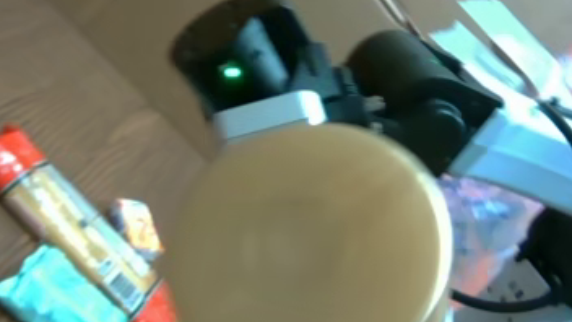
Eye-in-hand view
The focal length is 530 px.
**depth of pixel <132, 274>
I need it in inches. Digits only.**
21.6

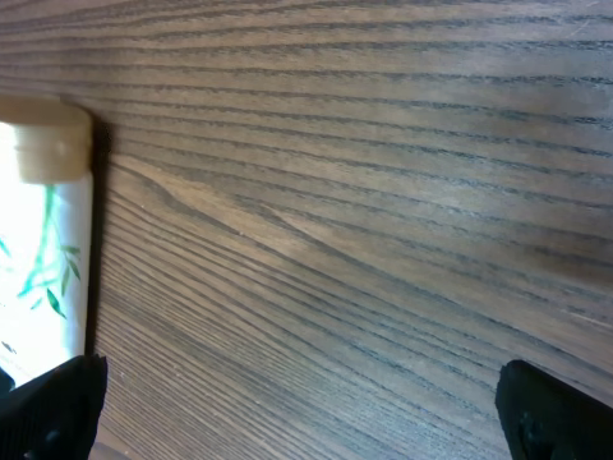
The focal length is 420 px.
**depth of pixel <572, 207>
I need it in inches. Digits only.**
4.6

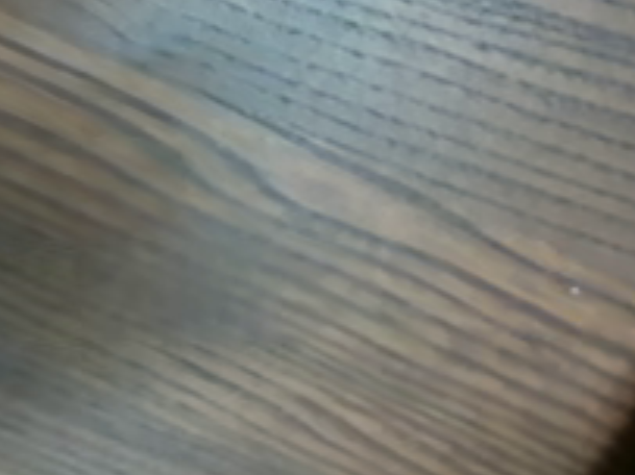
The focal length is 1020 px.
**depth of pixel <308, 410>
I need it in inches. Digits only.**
9.6

